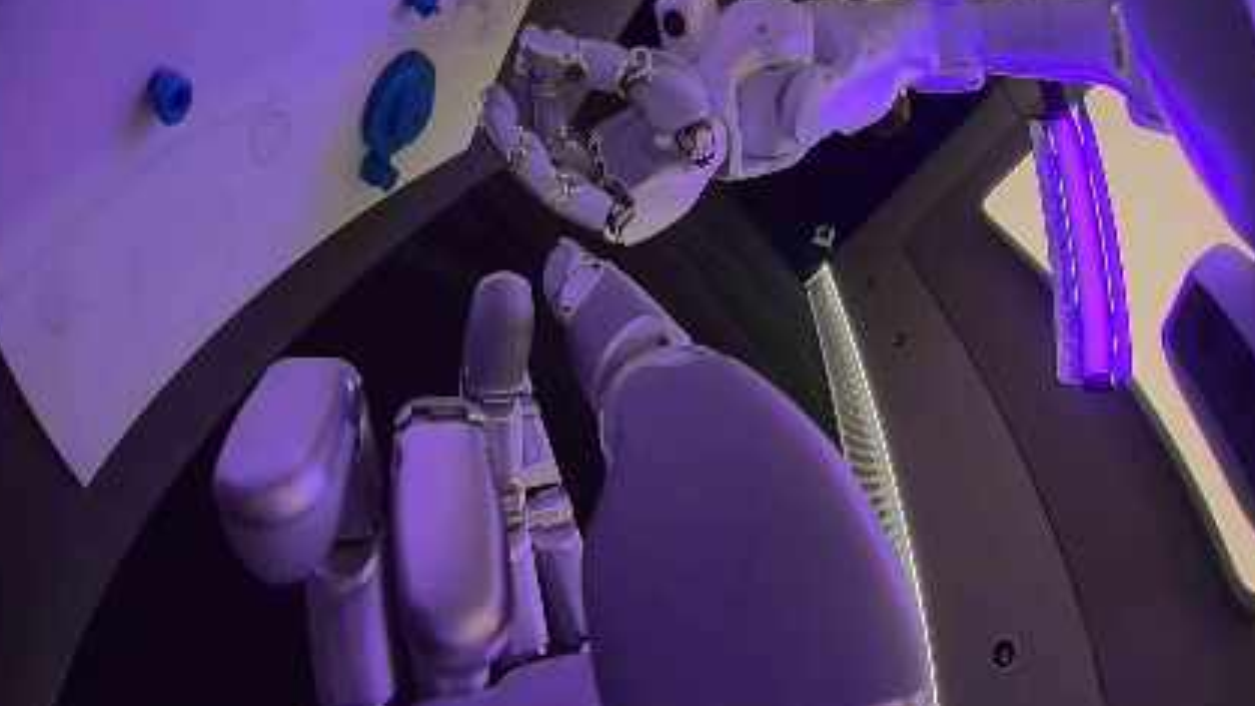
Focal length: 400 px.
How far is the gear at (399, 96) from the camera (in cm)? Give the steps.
Physical size ≈ 4.9 cm
Edge pixels: (399, 55), (399, 148)
Size in the image = 148 - 55 = 93 px
Distance = focal length * physical size / size in the image = 400 * 4.9 / 93 = 21.1 cm
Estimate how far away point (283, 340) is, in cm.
25.2
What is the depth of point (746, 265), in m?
2.182
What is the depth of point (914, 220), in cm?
222.7
